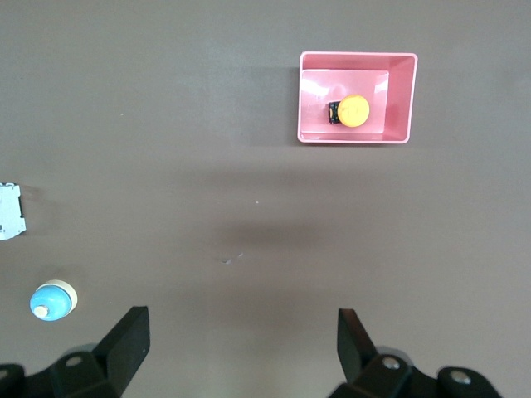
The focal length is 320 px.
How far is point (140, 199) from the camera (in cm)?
49.3
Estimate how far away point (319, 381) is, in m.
0.575
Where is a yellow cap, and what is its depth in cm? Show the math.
Position in the image: (353, 109)
Edges: (353, 94), (353, 126)
Size in the image = 126 - 94 = 32 px
True size: about 3.8 cm
Distance = focal length * true size / size in the image = 320 * 3.8 / 32 = 38.0 cm
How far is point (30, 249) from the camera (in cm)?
50.8
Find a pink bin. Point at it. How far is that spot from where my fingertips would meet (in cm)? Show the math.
Where the fingertips would meet: at (246, 317), depth: about 16.4 cm
Pink bin: at (380, 76), depth: about 45.8 cm
Ahead = object depth - fingertip depth = 45.8 - 16.4 = 29.4 cm
Right of the fingertips: about 17.2 cm
Down from the fingertips: about -23.7 cm
Distance = sqrt(ahead^2 + right^2 + down^2) = sqrt(29.4^2 + 17.2^2 + (-23.7)^2) = 41.5 cm
